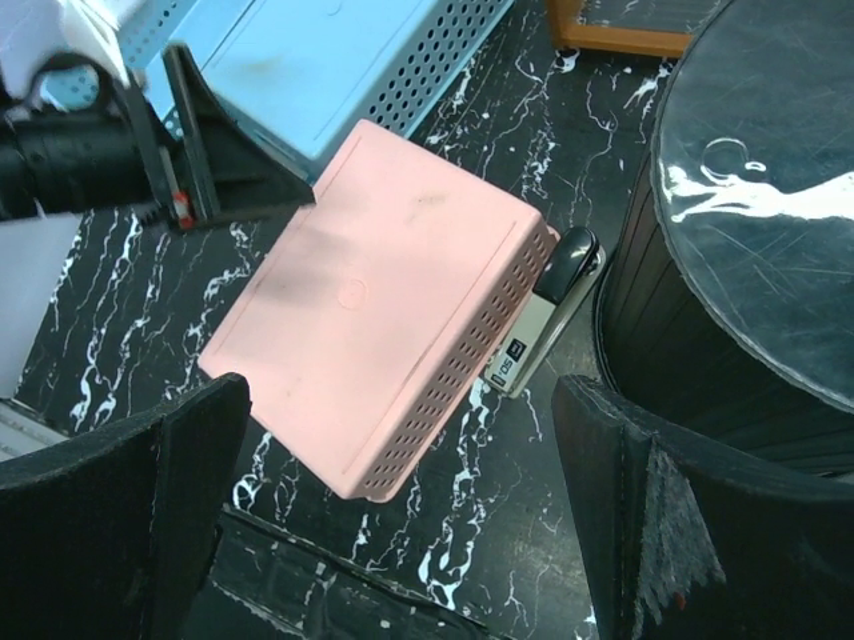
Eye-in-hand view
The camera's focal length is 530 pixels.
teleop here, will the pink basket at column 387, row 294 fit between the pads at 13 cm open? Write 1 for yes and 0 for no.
0
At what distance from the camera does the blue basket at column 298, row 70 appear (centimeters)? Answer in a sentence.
By my estimate, the blue basket at column 298, row 70 is 49.9 cm from the camera.
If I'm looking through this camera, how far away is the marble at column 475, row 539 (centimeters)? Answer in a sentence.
The z-distance from the camera to the marble at column 475, row 539 is 43.9 cm.
